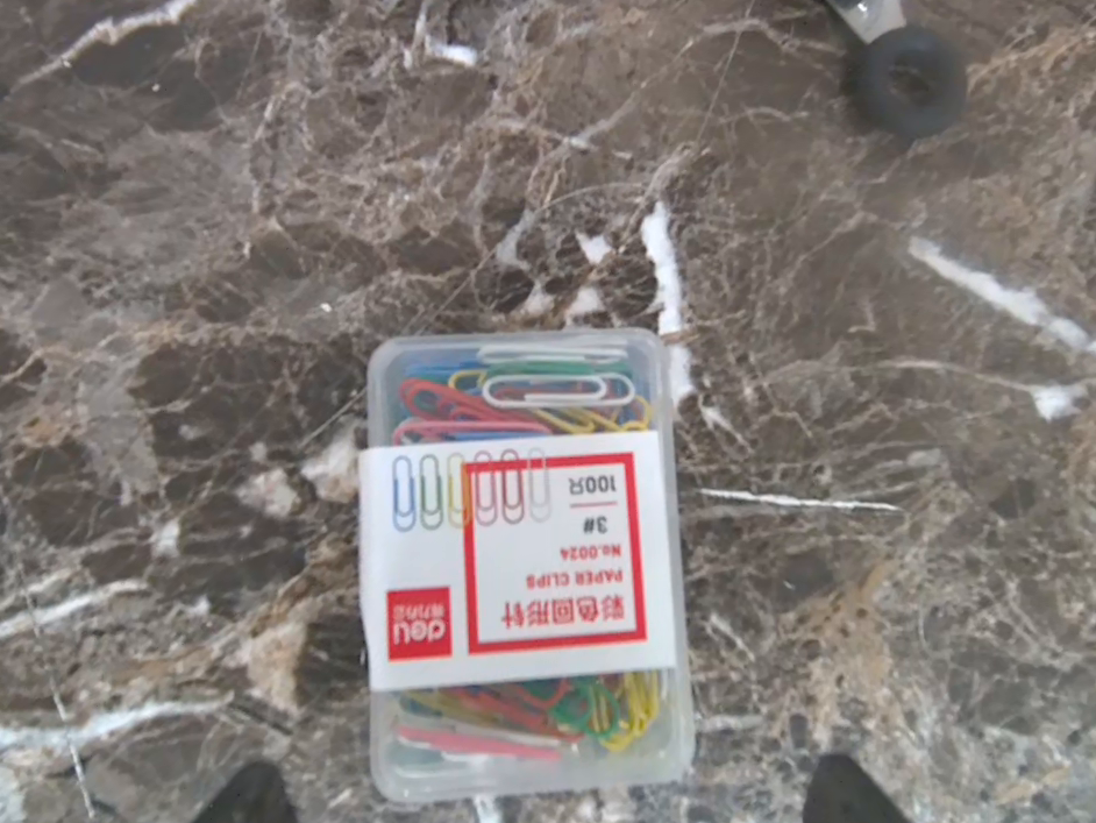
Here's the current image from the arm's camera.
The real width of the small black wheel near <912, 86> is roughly 2.4 centimetres.
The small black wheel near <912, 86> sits 16.5 centimetres from the camera.
